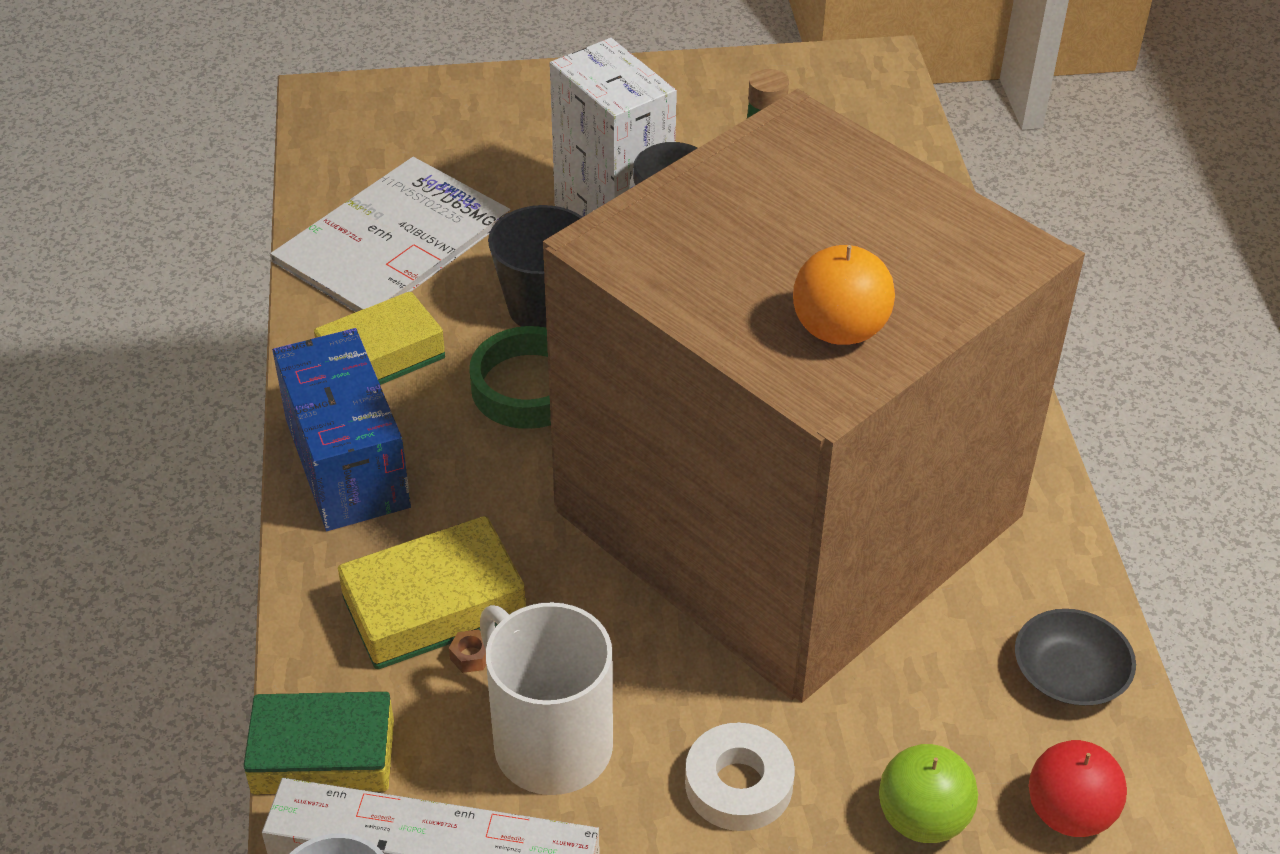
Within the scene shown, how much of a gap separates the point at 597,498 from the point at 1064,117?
182.8 cm

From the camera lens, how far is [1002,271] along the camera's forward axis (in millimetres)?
1157

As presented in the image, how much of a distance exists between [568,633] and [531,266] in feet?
1.434

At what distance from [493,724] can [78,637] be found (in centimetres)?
113.7

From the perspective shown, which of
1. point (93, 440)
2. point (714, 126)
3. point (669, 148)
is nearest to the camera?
point (669, 148)

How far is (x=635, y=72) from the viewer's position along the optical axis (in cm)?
147.7

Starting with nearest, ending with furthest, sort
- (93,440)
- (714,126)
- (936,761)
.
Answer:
(936,761) → (714,126) → (93,440)

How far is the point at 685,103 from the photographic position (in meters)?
1.720

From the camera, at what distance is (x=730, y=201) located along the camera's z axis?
120.6 centimetres

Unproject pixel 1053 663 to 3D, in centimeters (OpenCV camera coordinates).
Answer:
(28.9, 16.5, 125.5)

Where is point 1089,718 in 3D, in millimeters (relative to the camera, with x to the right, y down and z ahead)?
(307, 199, 1227)

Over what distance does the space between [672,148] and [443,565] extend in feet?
1.336

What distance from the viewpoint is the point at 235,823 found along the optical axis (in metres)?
1.972

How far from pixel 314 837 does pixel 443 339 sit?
476 millimetres

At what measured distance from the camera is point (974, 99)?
9.579 ft

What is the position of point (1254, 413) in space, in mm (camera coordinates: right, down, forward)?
(829, -18, 2422)

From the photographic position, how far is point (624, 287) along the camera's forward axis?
114.5 cm

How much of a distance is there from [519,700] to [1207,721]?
1218 mm

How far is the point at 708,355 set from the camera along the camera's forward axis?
1.101 metres

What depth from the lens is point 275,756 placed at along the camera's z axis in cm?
116.4

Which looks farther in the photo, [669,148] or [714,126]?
[714,126]

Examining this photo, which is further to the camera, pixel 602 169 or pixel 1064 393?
pixel 1064 393

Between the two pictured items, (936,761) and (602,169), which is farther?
(602,169)
